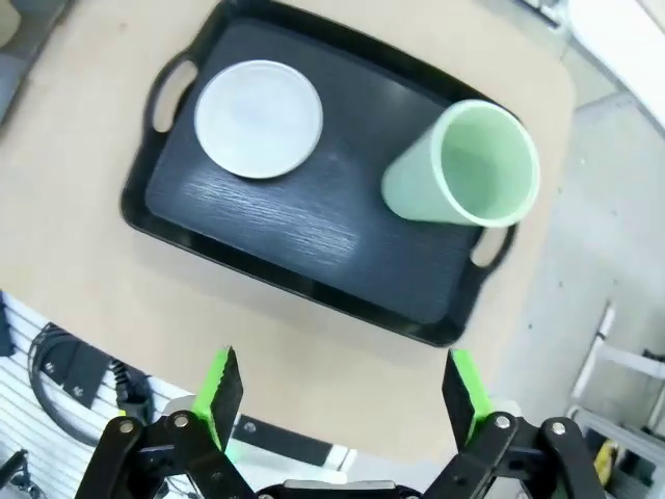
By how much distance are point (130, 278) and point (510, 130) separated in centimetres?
39.0

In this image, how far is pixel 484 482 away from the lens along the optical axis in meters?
0.070

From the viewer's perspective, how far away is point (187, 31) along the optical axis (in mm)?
359

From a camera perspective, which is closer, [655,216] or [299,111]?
[299,111]

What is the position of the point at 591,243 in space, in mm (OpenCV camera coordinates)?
(1168, -67, 1462)

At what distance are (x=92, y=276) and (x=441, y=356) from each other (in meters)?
0.410

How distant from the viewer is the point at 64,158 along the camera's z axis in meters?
0.343

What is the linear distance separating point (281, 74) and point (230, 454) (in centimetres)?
53.8

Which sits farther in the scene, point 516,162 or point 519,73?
point 519,73

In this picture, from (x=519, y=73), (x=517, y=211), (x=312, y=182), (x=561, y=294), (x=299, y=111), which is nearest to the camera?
(x=517, y=211)

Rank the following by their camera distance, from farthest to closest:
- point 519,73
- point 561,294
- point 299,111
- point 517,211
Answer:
point 561,294
point 519,73
point 299,111
point 517,211

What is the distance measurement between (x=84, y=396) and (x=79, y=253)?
0.935 feet

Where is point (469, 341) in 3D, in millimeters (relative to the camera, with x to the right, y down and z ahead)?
(159, 100, 429)

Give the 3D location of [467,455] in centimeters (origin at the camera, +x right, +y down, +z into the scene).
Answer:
(3.1, 4.8, 7.9)

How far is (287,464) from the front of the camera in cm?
53.3

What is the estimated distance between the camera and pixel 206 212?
0.371 meters

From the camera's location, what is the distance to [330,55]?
0.385 metres

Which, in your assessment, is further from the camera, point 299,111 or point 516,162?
point 299,111

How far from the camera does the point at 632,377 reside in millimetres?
1553

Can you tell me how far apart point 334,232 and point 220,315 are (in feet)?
0.488

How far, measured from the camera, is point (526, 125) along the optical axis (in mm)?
433

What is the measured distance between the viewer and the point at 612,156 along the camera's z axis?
1473 mm

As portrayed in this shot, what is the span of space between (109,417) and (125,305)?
0.920ft
